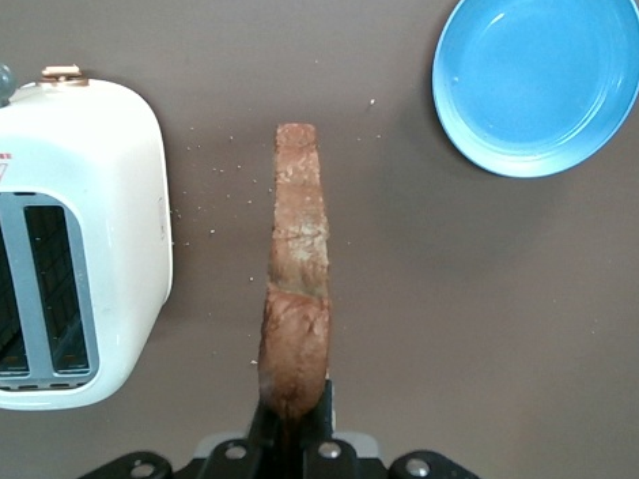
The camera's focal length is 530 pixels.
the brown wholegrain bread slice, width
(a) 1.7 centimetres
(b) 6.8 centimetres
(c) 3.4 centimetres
(a) 1.7 centimetres

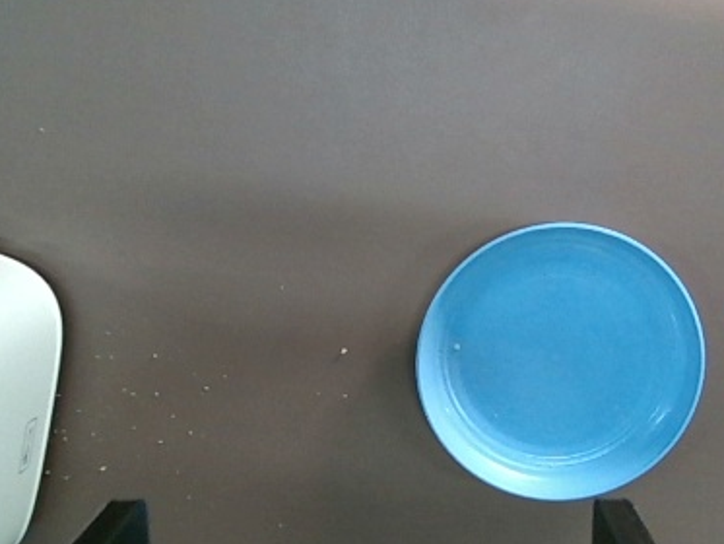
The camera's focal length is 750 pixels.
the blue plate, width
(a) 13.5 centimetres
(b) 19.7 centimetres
(b) 19.7 centimetres

